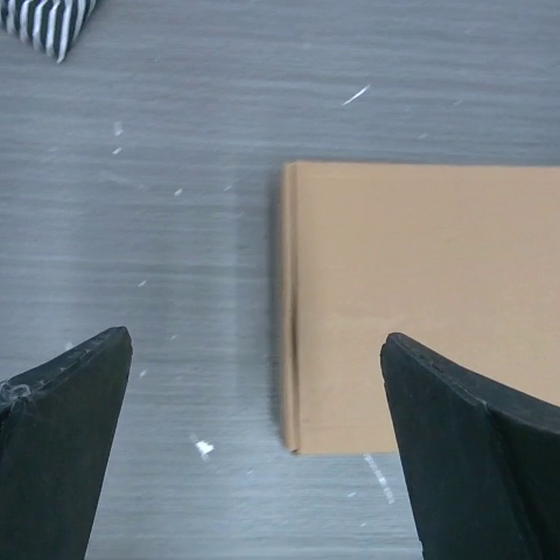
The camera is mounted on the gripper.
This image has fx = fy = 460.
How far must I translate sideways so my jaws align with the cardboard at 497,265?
Close to 15.3 cm to the right.
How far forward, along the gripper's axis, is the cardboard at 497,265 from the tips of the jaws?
About 11.0 cm, forward only.
